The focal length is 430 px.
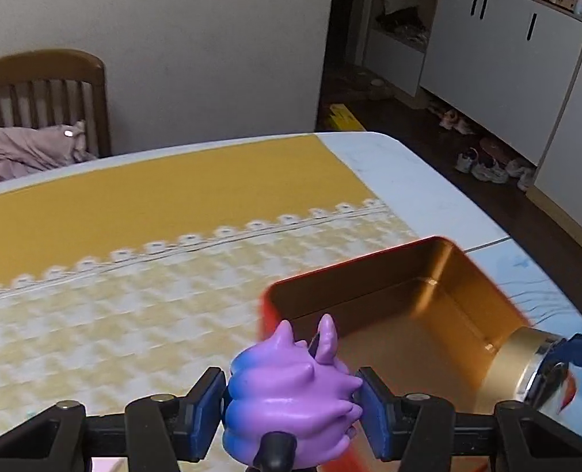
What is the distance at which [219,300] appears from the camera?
367 millimetres

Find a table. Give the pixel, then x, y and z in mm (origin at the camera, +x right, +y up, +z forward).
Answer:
(414, 178), at (165, 79, 559)

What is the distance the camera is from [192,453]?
0.09 m

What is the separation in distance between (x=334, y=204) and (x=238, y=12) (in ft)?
2.87

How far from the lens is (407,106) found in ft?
8.81

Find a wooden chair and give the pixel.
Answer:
[34,92]

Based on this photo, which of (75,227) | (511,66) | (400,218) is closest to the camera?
(75,227)

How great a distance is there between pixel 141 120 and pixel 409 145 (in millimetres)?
1527

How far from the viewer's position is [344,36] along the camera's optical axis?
2.98 m

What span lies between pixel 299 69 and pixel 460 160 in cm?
115.2

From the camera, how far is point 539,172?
189.7 centimetres

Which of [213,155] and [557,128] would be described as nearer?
[213,155]

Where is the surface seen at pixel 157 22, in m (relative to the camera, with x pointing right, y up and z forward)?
(-0.351, 0.576, 1.012)

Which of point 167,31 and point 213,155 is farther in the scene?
point 167,31

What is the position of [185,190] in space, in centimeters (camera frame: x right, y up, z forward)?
(-12.0, 5.3, 47.9)

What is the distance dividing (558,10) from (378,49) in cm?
144.9

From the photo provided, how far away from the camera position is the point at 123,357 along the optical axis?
312 millimetres

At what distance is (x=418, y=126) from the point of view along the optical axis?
2466mm

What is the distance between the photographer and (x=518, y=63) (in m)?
1.83
